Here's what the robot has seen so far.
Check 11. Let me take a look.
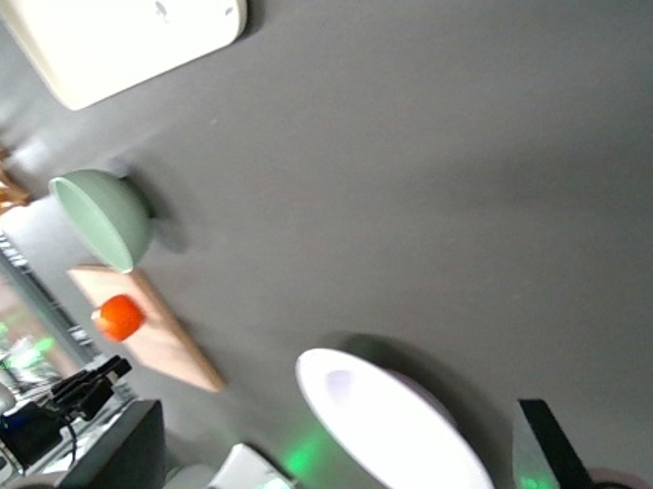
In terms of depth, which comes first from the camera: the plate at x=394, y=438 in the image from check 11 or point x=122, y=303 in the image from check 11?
the plate at x=394, y=438 in the image from check 11
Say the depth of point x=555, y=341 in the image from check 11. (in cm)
36.9 centimeters
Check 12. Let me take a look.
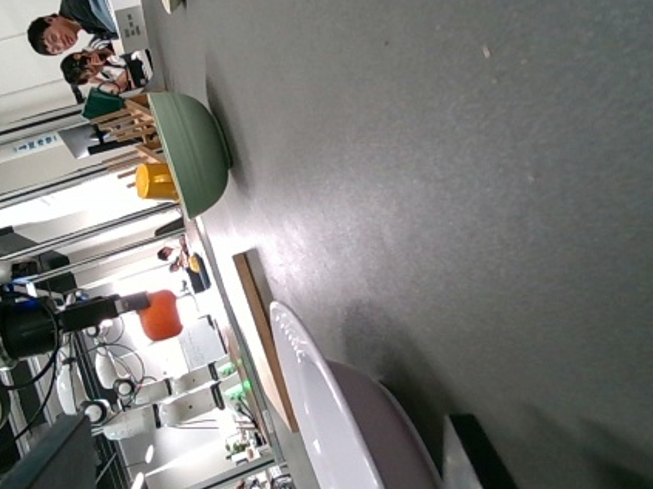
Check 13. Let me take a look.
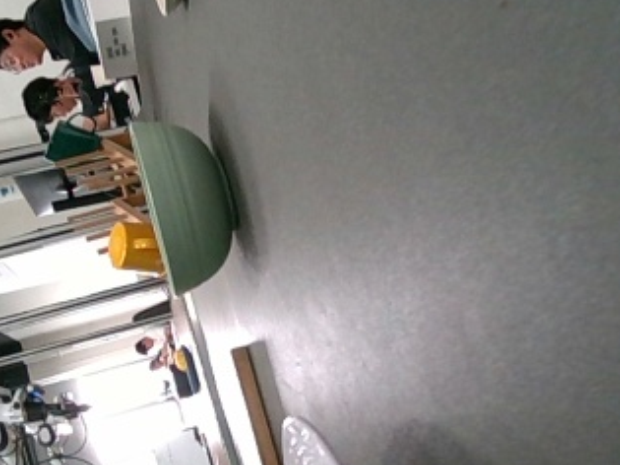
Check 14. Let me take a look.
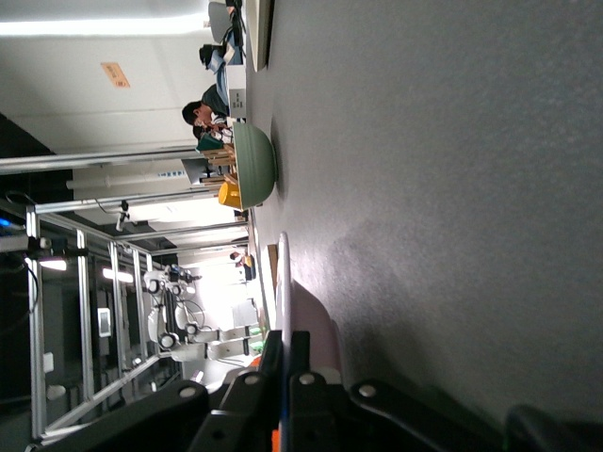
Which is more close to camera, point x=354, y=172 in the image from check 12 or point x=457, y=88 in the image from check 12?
point x=457, y=88 in the image from check 12
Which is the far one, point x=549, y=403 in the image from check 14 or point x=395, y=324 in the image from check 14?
point x=395, y=324 in the image from check 14
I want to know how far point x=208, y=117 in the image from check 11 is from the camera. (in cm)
48.7 centimeters
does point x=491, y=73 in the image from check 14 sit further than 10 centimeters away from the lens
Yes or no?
no
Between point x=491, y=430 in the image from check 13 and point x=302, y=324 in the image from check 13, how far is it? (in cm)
21.9 centimeters
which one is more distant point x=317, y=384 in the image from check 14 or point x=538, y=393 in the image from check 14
point x=317, y=384 in the image from check 14
